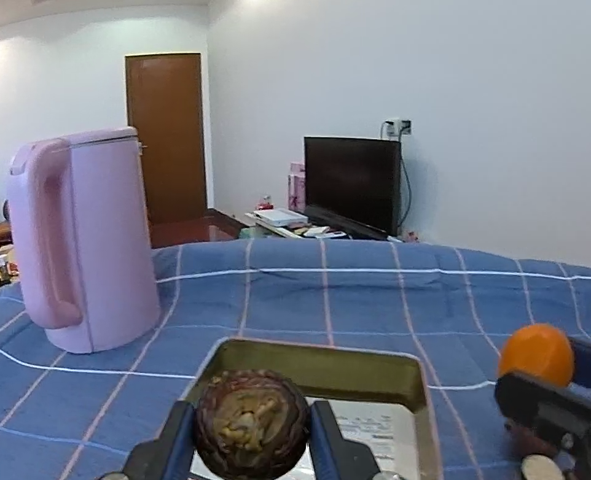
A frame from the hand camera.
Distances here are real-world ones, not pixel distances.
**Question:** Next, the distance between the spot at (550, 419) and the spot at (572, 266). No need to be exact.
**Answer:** around 49cm

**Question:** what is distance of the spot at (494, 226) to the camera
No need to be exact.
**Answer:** around 135cm

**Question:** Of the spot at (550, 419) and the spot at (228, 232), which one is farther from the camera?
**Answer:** the spot at (228, 232)

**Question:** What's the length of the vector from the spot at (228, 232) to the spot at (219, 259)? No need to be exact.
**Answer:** around 338cm

